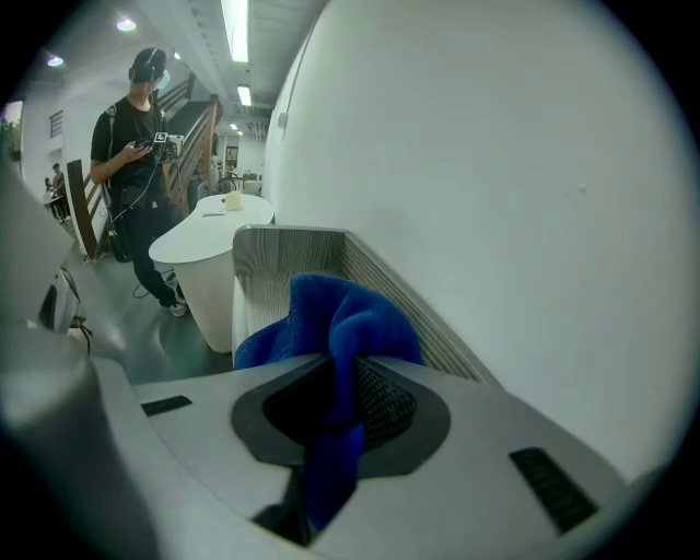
(1) How far into the scene is the blue cloth at column 340, row 315, counting from the camera? I need it in mm. Format: JSON
Solution: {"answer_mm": 107}
(2) The spot at column 398, row 221 and the blue cloth at column 340, row 315: distance? I need it in mm. Format: JSON
Solution: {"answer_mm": 95}
(3) the spot at column 381, row 368 further from lens than the spot at column 398, row 221
Format: JSON
Solution: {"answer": false}
